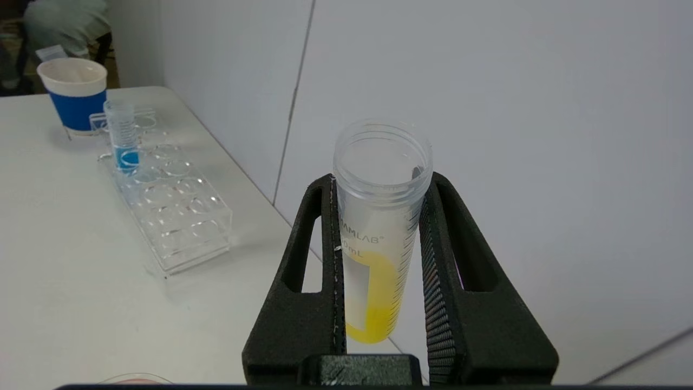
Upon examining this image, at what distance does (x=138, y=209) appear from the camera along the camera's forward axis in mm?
464

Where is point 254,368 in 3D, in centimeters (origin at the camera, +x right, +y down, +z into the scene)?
(-1.9, 3.3, 6.9)

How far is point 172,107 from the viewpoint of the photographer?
0.66 m

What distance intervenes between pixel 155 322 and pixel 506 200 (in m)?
0.36

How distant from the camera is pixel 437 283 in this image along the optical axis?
0.09 metres

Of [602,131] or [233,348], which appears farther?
[233,348]

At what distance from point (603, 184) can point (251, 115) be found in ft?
1.43

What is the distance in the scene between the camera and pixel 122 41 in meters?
0.84

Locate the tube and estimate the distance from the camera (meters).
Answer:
(379, 239), 0.117 meters

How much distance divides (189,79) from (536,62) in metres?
0.59

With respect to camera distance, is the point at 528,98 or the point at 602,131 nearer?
the point at 602,131

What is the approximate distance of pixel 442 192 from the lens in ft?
0.38

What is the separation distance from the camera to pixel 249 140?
1.772 ft

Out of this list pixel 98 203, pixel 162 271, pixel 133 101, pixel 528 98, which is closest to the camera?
pixel 528 98

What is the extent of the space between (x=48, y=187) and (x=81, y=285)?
0.553 feet

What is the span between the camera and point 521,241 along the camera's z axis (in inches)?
10.83

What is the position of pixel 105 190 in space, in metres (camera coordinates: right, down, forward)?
(-0.332, -0.012, 0.477)

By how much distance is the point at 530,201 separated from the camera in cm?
26.2
